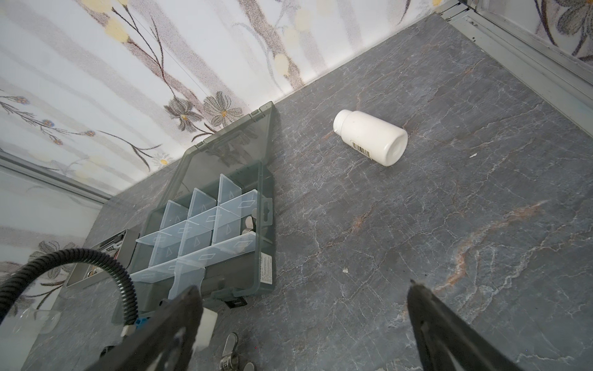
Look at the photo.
Question: To reach the white bottle located at (x=369, y=134), how far do I go left or right, up or down, forward or back? Answer in cm. Round it.
Answer: right 9 centimetres; up 1 centimetre; forward 21 centimetres

Question: Give the depth of the sticker located at (x=266, y=259) relative to the camera. Answer in cm. Round it.
Answer: 29 centimetres

Question: which way to nudge the arm for the sticker located at (x=266, y=259), left or right
Answer: left

